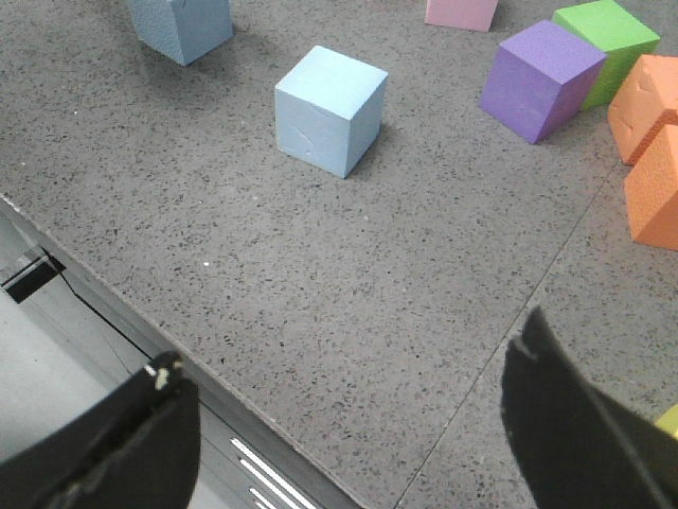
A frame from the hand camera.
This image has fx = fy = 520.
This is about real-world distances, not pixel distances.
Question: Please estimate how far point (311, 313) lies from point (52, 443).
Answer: 248 millimeters.

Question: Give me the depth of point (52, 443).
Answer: 79 millimeters.

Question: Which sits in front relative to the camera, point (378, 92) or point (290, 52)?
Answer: Point (378, 92).

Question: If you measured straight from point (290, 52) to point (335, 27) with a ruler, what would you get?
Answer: 60 millimeters.

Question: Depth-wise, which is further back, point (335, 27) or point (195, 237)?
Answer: Point (335, 27).

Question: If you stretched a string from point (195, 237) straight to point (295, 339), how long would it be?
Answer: 102 millimeters.

